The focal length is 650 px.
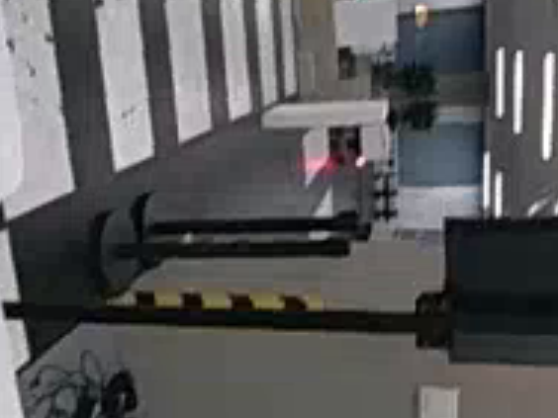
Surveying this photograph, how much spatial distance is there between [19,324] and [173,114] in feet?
4.954

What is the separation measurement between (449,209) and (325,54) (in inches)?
313.75

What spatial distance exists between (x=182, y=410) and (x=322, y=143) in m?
5.890

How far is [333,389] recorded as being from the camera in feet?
7.472

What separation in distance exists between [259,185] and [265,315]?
3336mm

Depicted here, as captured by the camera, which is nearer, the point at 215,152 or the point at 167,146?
the point at 167,146

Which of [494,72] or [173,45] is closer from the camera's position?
[173,45]

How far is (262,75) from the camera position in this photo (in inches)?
193.03

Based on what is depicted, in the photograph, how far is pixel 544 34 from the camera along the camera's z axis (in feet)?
27.080

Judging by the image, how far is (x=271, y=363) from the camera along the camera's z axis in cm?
229.9

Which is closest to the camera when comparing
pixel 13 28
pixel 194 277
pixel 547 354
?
pixel 547 354

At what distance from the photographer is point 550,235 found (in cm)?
142.7

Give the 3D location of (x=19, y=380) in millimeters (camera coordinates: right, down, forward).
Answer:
(-755, 502, 1792)

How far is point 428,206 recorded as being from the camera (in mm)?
14682

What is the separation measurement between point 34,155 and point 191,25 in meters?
1.673

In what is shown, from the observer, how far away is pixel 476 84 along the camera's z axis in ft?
46.063

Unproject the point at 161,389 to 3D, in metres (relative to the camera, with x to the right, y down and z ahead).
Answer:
(-0.451, 0.692, 2.421)

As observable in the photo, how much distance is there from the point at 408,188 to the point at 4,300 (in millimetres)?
13561

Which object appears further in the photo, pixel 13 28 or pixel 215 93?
pixel 215 93

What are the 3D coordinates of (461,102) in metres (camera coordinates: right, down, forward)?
(3.781, -2.253, 14.150)

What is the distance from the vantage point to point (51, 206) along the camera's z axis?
199.0cm

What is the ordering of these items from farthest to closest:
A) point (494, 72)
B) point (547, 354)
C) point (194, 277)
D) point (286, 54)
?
point (494, 72)
point (286, 54)
point (194, 277)
point (547, 354)

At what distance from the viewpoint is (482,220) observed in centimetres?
146.9
